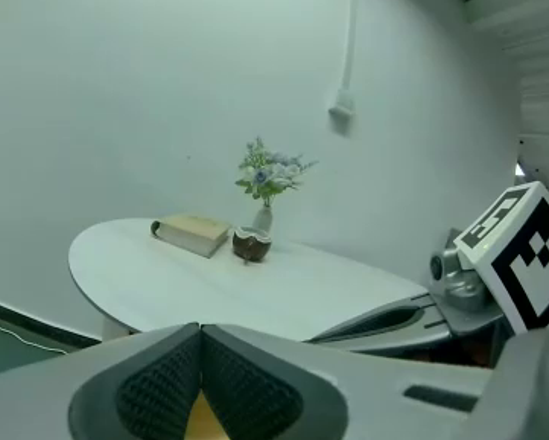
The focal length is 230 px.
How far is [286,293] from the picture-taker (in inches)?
18.81

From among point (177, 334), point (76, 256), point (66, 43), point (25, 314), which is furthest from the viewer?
point (25, 314)

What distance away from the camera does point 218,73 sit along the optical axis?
711mm

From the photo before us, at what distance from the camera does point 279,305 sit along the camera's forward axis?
0.416m

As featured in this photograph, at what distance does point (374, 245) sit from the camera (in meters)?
1.140

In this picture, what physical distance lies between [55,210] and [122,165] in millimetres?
327

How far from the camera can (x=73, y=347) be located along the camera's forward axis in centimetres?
69.7

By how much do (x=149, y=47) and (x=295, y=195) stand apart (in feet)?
2.525

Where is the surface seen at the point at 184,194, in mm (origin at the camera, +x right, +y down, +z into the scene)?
(-311, -93, 761)

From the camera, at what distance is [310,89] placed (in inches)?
33.54

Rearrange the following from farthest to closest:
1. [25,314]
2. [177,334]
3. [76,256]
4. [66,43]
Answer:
[25,314]
[66,43]
[76,256]
[177,334]

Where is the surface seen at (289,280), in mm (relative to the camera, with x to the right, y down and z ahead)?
(39, 142, 549)

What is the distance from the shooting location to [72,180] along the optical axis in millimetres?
590

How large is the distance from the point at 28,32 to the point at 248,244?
1.141 meters

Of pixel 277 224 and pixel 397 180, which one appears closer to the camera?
pixel 277 224

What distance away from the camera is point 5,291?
0.535 meters

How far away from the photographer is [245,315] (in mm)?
344

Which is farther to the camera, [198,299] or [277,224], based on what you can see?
[277,224]

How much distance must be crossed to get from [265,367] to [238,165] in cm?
78.8

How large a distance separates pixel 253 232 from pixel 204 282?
22.3 cm

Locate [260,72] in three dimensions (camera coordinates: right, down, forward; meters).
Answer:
(-0.021, -0.536, 0.767)

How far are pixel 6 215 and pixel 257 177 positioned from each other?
0.983 meters

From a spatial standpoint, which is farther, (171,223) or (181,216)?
(181,216)
